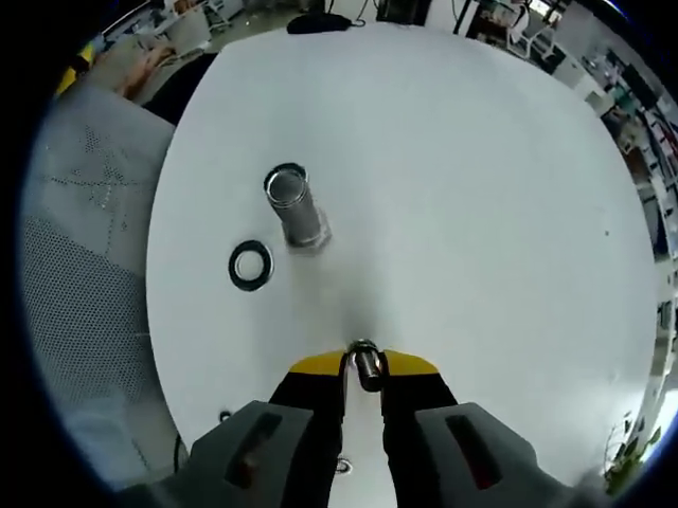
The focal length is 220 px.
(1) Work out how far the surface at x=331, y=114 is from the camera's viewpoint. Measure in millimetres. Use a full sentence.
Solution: The surface at x=331, y=114 appears at a camera distance of 181 millimetres.
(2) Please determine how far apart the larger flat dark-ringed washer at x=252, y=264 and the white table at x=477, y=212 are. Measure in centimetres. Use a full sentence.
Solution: Between the larger flat dark-ringed washer at x=252, y=264 and the white table at x=477, y=212, the distance is 18 centimetres.
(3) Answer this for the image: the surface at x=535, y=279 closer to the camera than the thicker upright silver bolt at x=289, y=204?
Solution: Nope.
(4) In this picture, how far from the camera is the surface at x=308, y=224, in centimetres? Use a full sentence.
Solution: The surface at x=308, y=224 appears at a camera distance of 12 centimetres.
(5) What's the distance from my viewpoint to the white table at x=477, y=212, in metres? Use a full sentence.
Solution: Seen from the camera, the white table at x=477, y=212 lies at a depth of 0.17 metres.
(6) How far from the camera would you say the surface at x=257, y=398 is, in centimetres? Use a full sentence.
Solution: The camera is separated from the surface at x=257, y=398 by 13 centimetres.
